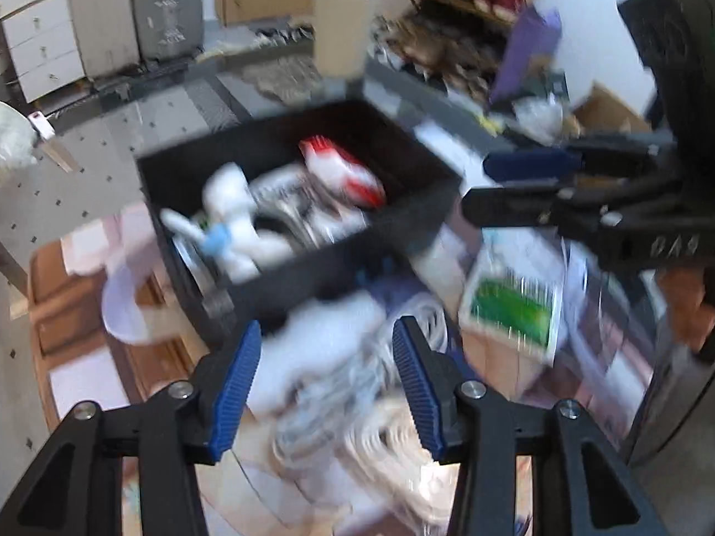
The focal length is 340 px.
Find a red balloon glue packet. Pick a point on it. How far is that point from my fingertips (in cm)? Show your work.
Where the fingertips would meet: at (327, 324), depth ≈ 13.1 cm
Red balloon glue packet: at (345, 173), depth ≈ 23.3 cm
Ahead = object depth − fingertip depth = 23.3 − 13.1 = 10.2 cm
Right of the fingertips ≈ 1.3 cm
Down from the fingertips ≈ -7.8 cm
Distance = √(ahead² + right² + down²) = √(10.2² + 1.3² + (-7.8)²) = 12.9 cm
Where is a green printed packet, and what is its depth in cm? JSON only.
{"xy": [512, 305], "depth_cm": 21.5}
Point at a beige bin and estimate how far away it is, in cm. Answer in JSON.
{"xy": [343, 30], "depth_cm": 36.0}
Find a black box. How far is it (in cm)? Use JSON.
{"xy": [307, 278], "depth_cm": 17.0}
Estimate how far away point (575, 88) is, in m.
1.102
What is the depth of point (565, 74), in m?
1.114
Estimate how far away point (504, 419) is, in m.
0.060
